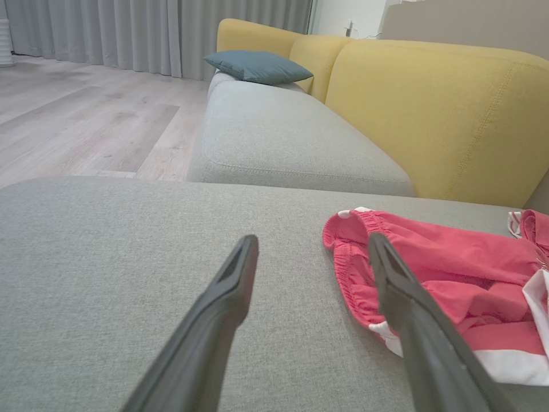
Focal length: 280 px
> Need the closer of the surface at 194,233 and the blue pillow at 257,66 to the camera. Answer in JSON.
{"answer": "surface at 194,233"}
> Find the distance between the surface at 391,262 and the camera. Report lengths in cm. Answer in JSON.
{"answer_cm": 8.5}
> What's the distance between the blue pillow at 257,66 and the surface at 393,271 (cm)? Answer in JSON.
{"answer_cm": 171.1}
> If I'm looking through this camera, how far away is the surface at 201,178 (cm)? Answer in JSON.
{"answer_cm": 62.6}
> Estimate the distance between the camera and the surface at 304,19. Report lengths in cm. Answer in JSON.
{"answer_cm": 331.2}
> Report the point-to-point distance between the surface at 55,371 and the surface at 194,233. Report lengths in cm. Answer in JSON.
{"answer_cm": 16.1}
